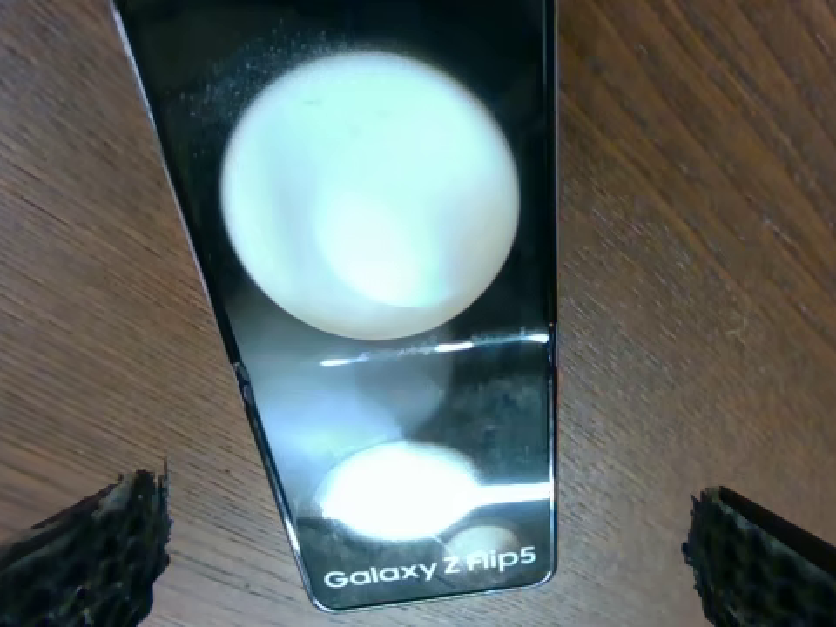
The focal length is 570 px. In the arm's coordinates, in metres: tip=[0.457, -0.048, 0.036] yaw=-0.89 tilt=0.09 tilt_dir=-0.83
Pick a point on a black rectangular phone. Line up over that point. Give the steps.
Black rectangular phone: at (401, 417)
Spot straight below the gripper: (421, 388)
Gap right in the picture ≈ -0.004 m
Gap up in the picture ≈ -0.008 m
Picture right, in the arm's axes = (cos(yaw), sin(yaw)) = (cos(-0.89), sin(-0.89)) = (0.629, -0.777)
Picture up, in the arm's axes = (-sin(yaw), cos(yaw)) = (0.777, 0.629)
Move = gap right * picture right + gap up * picture up = -0.004 * (0.629, -0.777) + (-0.008) * (0.777, 0.629) = (-0.009, -0.002) m
Goal = tip + move = (0.457, -0.048) + (-0.009, -0.002) = (0.448, -0.050) m
Length of the move = sqrt((-0.009)^2 + (-0.002)^2) = 0.009 m
Lined up before moving (within 0.02 m)? 0.009 < 0.02, so yes
